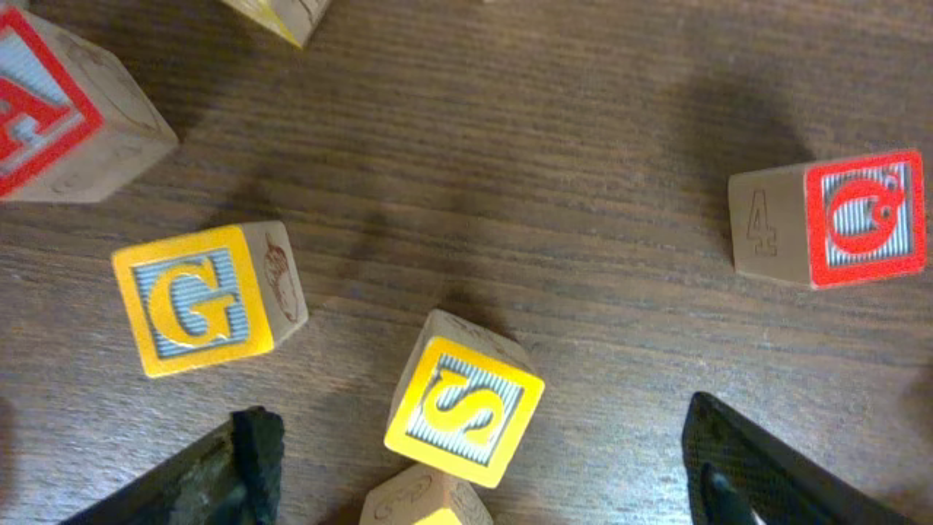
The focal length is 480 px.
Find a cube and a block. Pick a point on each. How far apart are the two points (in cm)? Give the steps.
Cube: pixel (85, 131), depth ≈ 10.4 cm
Block: pixel (212, 293), depth ≈ 10.9 cm
Difference in the image plane ≈ 4.5 cm
Depth difference = 10.9 - 10.4 = 0.5 cm
Total distance = √(difference in the image plane² + depth difference²) = √(4.5² + 0.5²) = 4.5 cm
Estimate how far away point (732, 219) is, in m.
0.141
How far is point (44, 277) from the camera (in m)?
0.136
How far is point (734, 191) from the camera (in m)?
0.139
